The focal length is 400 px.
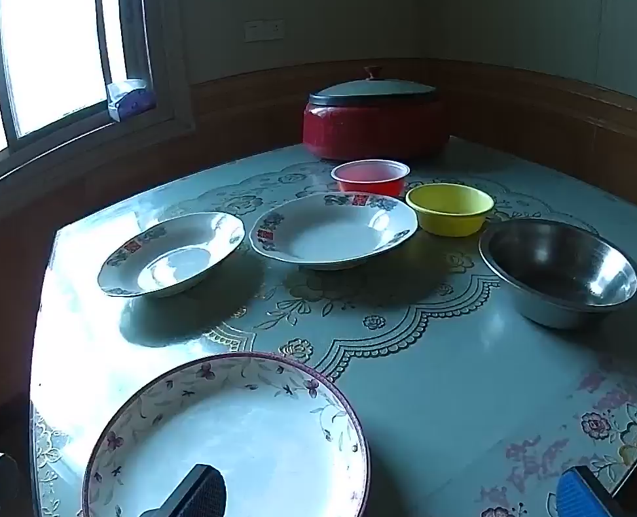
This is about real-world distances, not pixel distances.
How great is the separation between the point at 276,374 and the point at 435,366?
0.13 m

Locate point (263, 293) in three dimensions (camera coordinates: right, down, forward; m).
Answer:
(-0.062, 0.037, 0.447)

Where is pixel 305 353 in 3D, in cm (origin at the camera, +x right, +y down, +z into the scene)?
(-1.3, 8.5, 35.3)

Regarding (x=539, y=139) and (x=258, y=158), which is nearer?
(x=258, y=158)

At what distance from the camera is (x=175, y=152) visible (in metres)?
1.44

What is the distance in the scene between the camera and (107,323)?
44.4 cm

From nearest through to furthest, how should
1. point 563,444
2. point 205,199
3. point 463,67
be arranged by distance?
point 563,444 → point 205,199 → point 463,67

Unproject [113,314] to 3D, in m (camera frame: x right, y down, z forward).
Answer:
(-0.260, 0.055, 0.458)

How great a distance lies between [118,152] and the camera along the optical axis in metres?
1.33

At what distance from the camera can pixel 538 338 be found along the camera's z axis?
13.03 inches

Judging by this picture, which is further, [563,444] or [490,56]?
[490,56]

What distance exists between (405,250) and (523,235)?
5.73 inches

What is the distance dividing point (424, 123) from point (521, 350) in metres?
0.58

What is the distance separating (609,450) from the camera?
21.5cm

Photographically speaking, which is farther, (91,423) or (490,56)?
(490,56)

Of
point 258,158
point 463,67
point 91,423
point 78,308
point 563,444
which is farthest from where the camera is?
point 463,67

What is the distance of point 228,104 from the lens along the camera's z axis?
4.837ft

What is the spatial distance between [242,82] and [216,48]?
183mm

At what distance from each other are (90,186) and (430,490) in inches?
59.09

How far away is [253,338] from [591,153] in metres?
1.35

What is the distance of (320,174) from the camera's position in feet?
2.58

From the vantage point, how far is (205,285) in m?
0.48

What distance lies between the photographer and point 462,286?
41.5 centimetres
